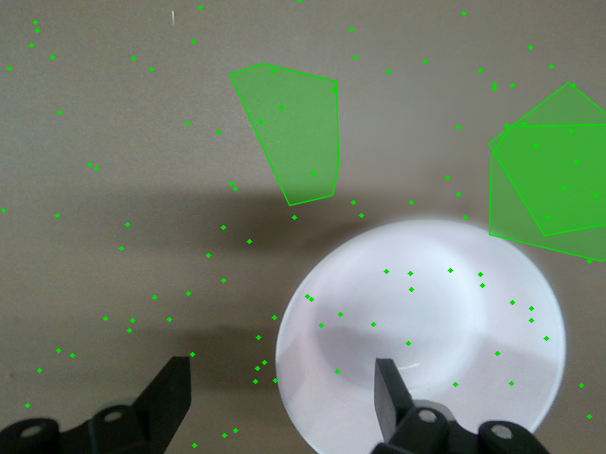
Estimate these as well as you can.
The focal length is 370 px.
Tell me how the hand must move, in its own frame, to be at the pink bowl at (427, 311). 0.074 m to the right / 0.018 m up / 0.028 m forward
